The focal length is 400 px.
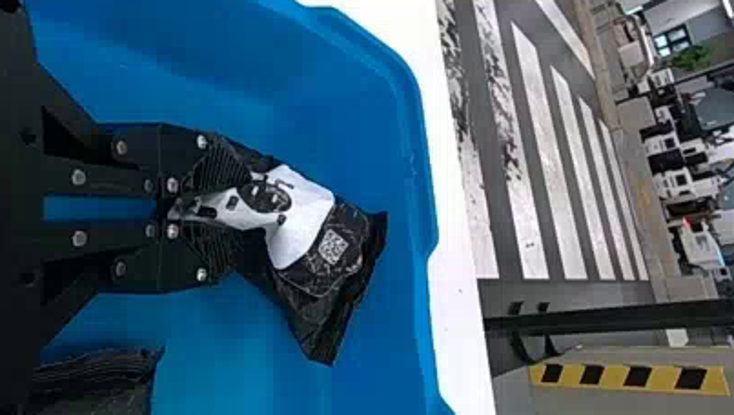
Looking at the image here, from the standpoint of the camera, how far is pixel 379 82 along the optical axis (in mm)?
245

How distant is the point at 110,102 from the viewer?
7.19 inches

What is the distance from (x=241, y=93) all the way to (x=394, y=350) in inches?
6.77

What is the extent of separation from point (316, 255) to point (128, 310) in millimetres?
81

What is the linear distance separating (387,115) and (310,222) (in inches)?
4.01

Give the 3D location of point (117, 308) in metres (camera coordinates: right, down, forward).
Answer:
(-0.103, 0.042, 0.163)

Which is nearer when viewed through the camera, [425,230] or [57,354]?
[57,354]

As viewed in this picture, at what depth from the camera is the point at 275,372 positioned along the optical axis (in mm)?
211

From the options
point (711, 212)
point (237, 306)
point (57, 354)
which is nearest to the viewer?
point (57, 354)

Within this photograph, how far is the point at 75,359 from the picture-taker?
0.141 meters

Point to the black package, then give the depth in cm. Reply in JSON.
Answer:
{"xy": [303, 226], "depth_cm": 17.8}

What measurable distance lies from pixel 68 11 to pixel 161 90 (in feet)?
0.154

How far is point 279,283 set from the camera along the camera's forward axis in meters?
0.181

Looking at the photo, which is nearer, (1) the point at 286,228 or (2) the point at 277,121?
(1) the point at 286,228

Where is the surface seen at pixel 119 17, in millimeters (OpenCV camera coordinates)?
(-109, -84, 174)

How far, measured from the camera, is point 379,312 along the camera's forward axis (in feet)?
0.724

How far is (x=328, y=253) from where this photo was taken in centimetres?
18.6

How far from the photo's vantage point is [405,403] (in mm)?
202
